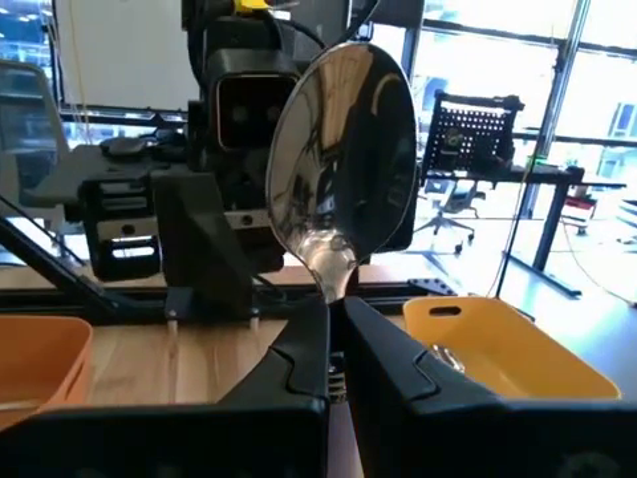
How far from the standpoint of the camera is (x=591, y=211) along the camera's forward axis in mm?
4025

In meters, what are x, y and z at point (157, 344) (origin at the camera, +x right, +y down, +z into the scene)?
(-0.200, 0.130, 0.523)

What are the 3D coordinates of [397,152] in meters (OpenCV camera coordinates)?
(0.021, -0.024, 0.118)

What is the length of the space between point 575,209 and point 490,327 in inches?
161.33

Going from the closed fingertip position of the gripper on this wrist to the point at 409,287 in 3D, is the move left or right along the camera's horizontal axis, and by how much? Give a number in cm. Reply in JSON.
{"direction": "right", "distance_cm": 14.2}

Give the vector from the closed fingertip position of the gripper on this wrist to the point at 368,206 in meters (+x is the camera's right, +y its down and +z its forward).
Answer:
(0.007, -0.028, 0.010)

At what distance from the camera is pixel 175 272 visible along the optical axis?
212mm

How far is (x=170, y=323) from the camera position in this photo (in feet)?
1.790

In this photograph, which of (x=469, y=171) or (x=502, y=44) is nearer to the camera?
(x=469, y=171)

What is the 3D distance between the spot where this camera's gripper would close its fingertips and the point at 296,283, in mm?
591

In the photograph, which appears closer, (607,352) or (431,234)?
(607,352)

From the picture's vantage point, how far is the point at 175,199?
198 millimetres

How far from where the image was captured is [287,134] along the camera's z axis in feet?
0.364

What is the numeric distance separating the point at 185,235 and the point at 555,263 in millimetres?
3837

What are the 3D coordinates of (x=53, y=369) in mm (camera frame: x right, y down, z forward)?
(-266, 131, 418)

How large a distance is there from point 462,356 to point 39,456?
577 mm

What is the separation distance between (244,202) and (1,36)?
3.569m

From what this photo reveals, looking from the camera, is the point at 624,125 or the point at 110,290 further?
the point at 624,125

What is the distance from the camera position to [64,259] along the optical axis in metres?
0.523

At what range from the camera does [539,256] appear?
129.98 inches

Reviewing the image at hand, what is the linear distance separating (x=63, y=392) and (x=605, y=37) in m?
4.896

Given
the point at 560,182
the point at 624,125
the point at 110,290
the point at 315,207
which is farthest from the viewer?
the point at 624,125

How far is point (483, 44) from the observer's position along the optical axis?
359.1 centimetres

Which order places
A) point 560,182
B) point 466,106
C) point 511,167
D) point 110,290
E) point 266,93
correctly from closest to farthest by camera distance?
1. point 266,93
2. point 110,290
3. point 466,106
4. point 511,167
5. point 560,182

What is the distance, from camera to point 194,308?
57.6 centimetres

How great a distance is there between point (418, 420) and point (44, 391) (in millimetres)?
479

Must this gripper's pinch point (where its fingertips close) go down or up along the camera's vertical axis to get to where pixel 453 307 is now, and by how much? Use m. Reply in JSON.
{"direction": "down", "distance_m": 0.069}
